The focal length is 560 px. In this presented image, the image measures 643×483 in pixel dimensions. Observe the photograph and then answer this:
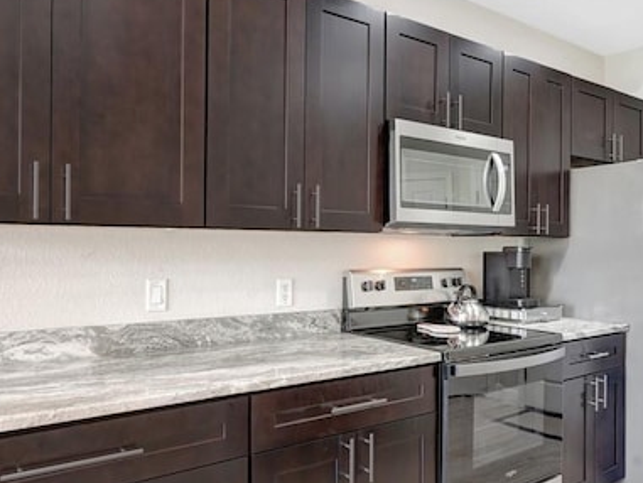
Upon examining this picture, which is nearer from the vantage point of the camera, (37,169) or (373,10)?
(37,169)

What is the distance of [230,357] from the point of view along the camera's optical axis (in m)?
2.02

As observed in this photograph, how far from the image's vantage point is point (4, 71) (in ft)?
5.32

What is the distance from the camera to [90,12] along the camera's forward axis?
175 centimetres

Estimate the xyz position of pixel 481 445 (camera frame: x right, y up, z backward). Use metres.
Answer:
(0.64, -0.82, -2.18)

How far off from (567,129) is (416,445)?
210cm

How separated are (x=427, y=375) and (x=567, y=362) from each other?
0.96m

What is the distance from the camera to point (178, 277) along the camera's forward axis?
7.35 feet

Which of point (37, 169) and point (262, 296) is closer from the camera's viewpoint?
point (37, 169)

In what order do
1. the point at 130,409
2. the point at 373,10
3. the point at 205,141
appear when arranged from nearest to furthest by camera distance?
the point at 130,409
the point at 205,141
the point at 373,10

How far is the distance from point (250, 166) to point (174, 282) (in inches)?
22.3

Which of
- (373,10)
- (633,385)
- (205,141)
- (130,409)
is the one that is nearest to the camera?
(130,409)

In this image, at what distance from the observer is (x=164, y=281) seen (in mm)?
2203

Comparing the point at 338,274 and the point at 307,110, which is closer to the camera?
the point at 307,110

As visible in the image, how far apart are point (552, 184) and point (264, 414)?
7.23ft

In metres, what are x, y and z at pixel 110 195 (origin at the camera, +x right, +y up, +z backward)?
(-0.64, 0.14, -1.77)

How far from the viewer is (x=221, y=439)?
1593 mm

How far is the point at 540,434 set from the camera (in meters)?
2.42

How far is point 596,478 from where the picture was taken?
2736mm

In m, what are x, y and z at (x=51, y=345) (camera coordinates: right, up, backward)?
(-0.91, -0.36, -1.94)

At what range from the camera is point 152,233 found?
7.21 feet

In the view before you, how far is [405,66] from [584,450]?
2.04 m

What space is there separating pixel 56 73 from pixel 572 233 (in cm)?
268
